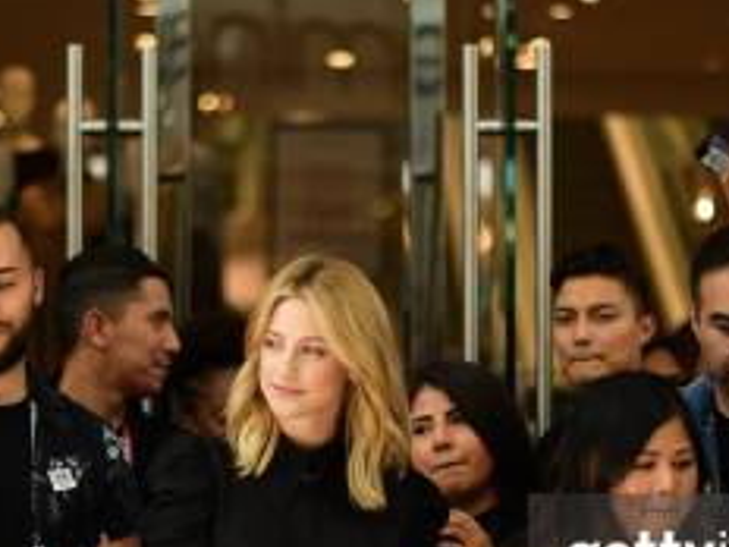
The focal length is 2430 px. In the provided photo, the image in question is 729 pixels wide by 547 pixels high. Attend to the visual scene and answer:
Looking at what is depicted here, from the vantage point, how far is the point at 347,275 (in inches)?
136

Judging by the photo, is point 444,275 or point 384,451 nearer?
point 384,451

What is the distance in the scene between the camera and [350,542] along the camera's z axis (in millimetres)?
3351

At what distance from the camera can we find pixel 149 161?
16.5 ft

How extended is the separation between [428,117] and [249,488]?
193cm

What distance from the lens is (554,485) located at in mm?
3445

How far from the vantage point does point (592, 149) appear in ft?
46.7

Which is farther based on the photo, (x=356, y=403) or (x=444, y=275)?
(x=444, y=275)

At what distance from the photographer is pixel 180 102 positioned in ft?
16.9

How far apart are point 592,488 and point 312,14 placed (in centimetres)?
205

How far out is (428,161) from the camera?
515 cm

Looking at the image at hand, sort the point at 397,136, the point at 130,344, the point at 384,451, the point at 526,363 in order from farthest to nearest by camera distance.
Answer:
the point at 526,363, the point at 397,136, the point at 130,344, the point at 384,451

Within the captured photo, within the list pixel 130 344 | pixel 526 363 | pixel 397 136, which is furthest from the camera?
pixel 526 363

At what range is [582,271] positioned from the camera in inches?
183

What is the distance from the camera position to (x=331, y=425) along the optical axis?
3406 millimetres

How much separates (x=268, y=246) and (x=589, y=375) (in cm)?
87

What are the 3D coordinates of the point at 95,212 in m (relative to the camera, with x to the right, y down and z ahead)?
(-1.18, -0.27, 10.68)

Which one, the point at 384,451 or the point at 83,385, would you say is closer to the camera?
the point at 384,451

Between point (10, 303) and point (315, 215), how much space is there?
1670 mm

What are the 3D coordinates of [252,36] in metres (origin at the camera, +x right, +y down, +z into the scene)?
(-0.24, -0.51, 5.22)

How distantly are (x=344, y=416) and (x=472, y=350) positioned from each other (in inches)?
62.7

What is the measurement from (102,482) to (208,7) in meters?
1.87

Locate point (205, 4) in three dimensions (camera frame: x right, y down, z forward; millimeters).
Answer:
(-339, -572, 5207)
